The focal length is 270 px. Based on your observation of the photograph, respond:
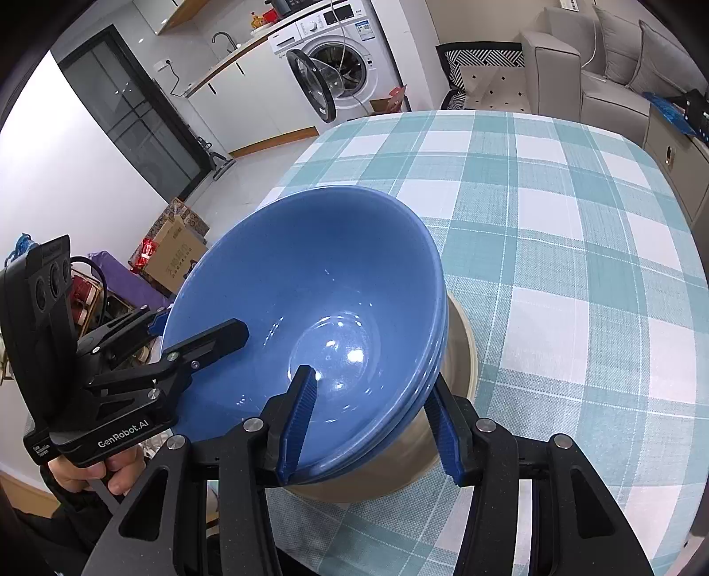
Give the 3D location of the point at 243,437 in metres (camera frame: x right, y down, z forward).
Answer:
(-0.038, 0.040, 0.070)

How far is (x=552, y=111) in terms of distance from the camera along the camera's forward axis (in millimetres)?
649

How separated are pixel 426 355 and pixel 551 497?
61 mm

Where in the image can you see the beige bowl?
[452, 381]

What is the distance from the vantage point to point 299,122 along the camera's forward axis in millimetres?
1522

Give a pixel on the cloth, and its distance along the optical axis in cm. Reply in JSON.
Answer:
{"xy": [554, 212], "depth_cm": 23.3}

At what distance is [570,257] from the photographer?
0.20 m

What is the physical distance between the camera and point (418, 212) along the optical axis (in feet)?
0.96

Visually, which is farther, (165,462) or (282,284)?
(282,284)

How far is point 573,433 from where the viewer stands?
5.56 inches

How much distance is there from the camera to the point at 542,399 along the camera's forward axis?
0.16 metres

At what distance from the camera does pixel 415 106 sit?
1117 millimetres

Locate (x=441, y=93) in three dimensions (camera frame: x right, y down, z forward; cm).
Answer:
(41.1, -119.9, 113.5)

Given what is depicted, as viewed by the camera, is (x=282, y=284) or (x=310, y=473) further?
(x=282, y=284)

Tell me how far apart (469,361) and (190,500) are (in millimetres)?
162

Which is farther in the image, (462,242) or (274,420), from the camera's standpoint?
(462,242)

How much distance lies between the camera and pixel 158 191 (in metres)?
1.60

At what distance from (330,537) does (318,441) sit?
117 mm

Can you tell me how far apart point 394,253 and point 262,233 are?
95 mm
